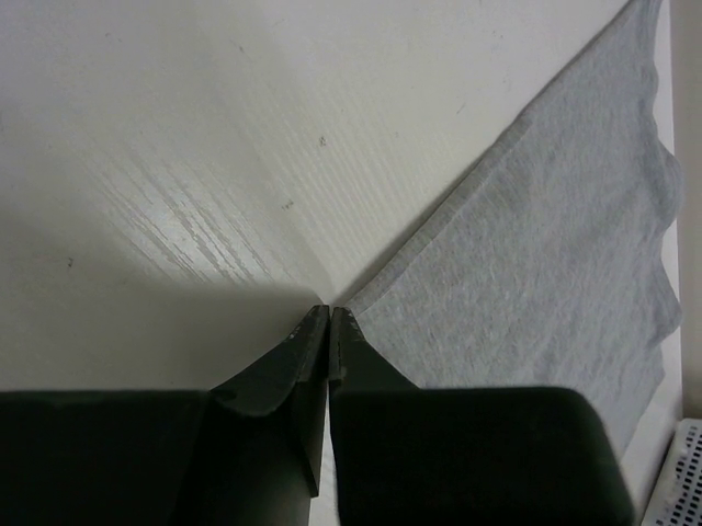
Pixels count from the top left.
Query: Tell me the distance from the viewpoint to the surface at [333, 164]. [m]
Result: 0.147
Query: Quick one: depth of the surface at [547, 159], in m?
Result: 0.243
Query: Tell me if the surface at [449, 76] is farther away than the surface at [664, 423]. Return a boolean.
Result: False
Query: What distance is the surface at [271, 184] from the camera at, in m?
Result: 0.133
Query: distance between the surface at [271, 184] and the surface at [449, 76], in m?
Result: 0.097
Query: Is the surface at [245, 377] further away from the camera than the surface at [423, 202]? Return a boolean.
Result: False
